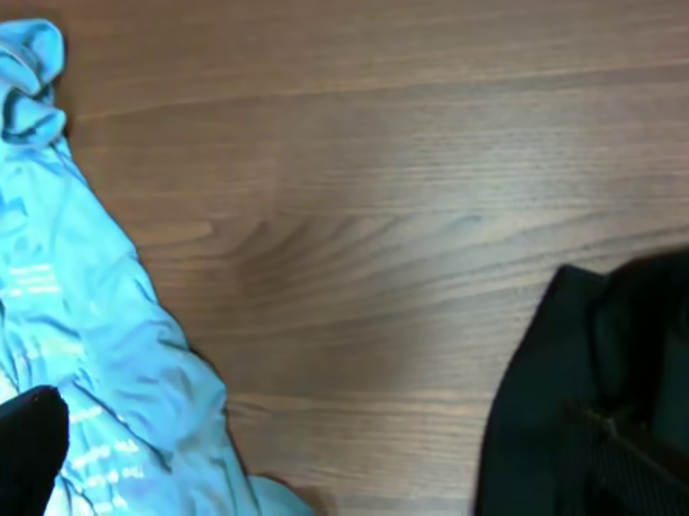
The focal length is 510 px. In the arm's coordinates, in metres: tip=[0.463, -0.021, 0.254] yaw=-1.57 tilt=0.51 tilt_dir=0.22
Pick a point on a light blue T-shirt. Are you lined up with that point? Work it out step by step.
Light blue T-shirt: at (14, 297)
Going straight down, the gripper lands at: (356, 300)
Offset right in the image: about -0.255 m
Offset up in the image: about -0.002 m
Image right, in the arm's axes = (cos(yaw), sin(yaw)) = (cos(-1.57), sin(-1.57)) = (0.001, -1.000)
Image up, in the arm's axes = (-sin(yaw), cos(yaw)) = (1.000, 0.001)
Move = offset right * image right + offset up * image up = -0.255 * (0.001, -1.000) + (-0.002) * (1.000, 0.001) = (-0.002, 0.255) m
Goal = tip + move = (0.463, -0.021) + (-0.002, 0.255) = (0.461, 0.234) m
Length of the move = sqrt((-0.002)^2 + 0.255^2) = 0.255 m
Lined up (within 0.02 m)? 0.255 >= 0.02, so no
